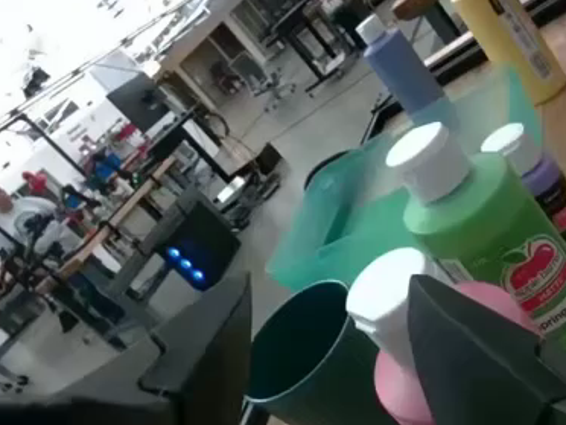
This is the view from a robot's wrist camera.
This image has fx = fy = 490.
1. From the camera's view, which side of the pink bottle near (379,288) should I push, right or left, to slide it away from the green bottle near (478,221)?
Right.
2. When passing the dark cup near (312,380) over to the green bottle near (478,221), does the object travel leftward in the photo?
No.
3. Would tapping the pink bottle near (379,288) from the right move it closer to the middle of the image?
Yes.
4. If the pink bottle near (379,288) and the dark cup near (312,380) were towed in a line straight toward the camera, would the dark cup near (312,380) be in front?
No.
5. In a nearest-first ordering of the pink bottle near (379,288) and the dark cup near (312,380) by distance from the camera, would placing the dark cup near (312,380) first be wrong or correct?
Wrong.
